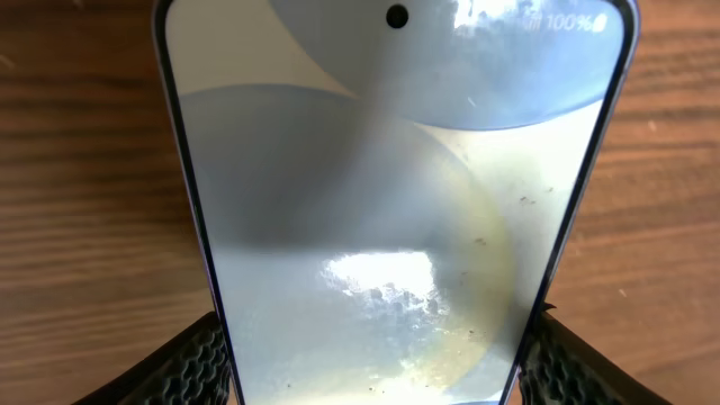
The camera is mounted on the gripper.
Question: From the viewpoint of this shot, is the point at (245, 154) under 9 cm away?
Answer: Yes

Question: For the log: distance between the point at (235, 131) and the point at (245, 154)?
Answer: A string stretched from the point at (235, 131) to the point at (245, 154) would measure 0.5 cm.

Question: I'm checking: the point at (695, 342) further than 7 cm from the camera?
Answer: Yes

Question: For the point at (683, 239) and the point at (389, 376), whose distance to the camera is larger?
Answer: Of the point at (683, 239) and the point at (389, 376), the one farther from the camera is the point at (683, 239).

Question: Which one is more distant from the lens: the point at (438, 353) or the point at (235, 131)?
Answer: Of the two, the point at (438, 353) and the point at (235, 131), the farther is the point at (438, 353).

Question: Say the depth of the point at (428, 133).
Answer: The distance from the camera to the point at (428, 133) comes out to 6.8 cm.

